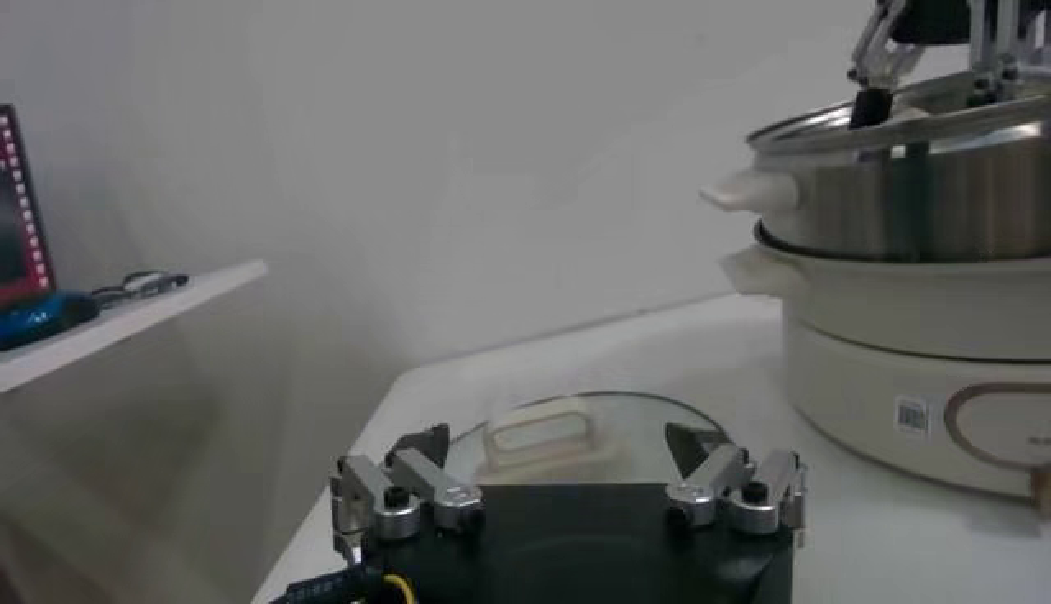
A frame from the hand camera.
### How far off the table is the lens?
The camera is at 254 mm.

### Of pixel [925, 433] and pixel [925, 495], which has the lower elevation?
It's pixel [925, 495].

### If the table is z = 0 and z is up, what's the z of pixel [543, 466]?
It's 27 mm up.

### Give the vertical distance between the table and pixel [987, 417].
It's 59 mm up.

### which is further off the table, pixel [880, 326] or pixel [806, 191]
It's pixel [806, 191].

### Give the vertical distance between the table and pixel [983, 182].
It's 184 mm up.

